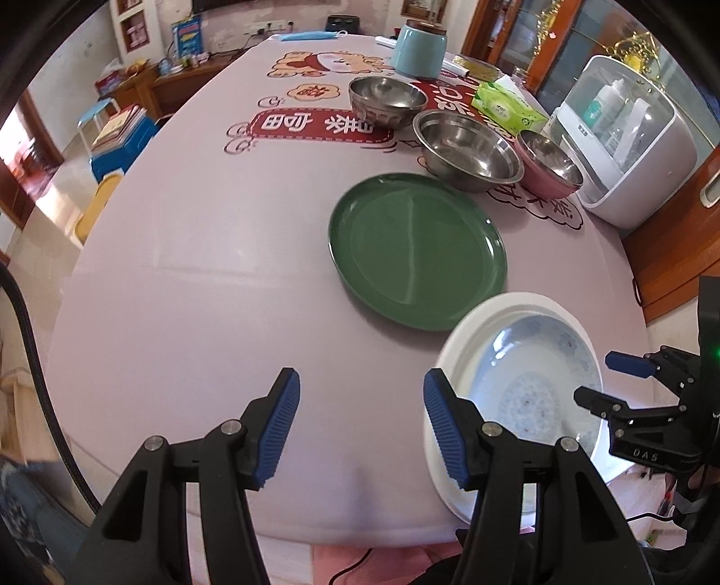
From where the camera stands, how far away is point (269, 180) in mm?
275

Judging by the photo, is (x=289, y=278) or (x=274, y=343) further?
(x=289, y=278)

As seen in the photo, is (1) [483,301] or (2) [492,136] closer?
(1) [483,301]

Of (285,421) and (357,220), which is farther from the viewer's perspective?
(357,220)

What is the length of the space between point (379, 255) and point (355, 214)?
0.047 m

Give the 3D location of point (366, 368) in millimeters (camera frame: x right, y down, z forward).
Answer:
(6, 49, 212)

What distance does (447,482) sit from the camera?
16.7cm

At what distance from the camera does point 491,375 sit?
0.213 metres

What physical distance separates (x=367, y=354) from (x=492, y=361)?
10.7 centimetres

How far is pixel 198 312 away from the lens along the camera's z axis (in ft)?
0.699

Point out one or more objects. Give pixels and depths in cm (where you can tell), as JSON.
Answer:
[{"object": "green plate", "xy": [417, 248], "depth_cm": 25.1}, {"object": "teal canister", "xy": [422, 48]}, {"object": "white appliance", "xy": [629, 149]}, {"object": "counter", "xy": [180, 271], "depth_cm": 22.5}, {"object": "small steel bowl", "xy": [387, 99], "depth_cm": 31.2}, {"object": "pink bowl", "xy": [548, 163]}]

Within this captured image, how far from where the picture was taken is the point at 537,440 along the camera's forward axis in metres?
0.198

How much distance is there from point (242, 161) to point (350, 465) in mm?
340

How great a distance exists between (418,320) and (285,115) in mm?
348

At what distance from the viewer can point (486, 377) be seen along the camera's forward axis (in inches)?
8.32

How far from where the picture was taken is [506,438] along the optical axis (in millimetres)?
68

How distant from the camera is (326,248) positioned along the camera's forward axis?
0.816ft

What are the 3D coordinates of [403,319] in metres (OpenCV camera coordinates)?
(0.035, 0.011, 0.215)
